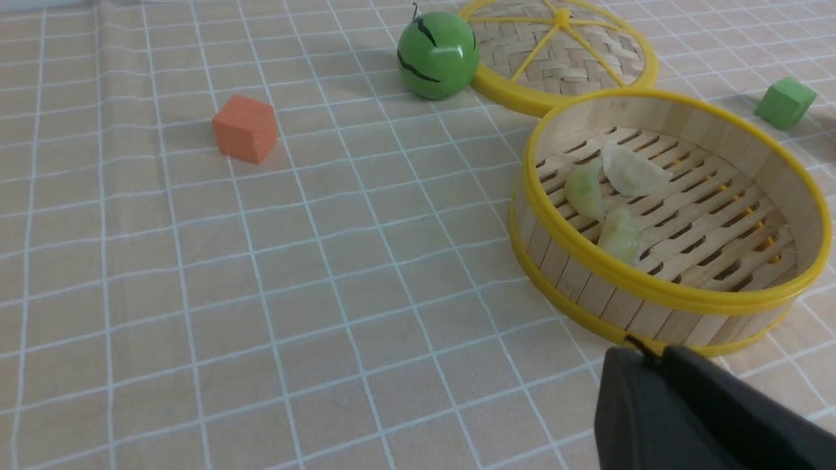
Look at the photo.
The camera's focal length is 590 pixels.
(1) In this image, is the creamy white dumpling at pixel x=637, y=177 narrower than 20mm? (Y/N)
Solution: N
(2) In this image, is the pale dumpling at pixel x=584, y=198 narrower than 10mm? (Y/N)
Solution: N
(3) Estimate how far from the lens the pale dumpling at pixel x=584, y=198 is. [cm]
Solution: about 45.0cm
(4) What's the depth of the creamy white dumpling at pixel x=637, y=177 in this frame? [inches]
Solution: about 19.1in
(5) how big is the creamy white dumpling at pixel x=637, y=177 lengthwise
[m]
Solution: about 0.052m
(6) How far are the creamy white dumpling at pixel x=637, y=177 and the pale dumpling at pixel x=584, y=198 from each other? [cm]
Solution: about 6.5cm
